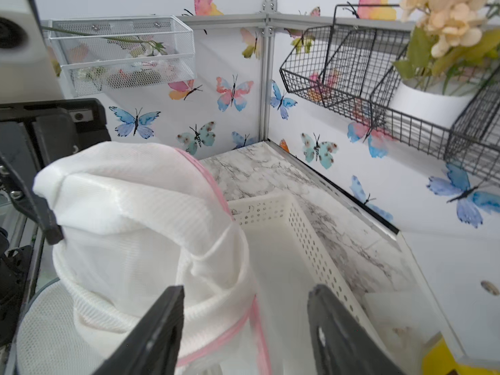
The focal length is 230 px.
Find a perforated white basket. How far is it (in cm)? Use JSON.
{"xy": [134, 47], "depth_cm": 54.1}
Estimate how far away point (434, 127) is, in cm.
27.1
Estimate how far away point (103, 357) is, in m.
0.293
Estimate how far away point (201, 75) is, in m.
0.727
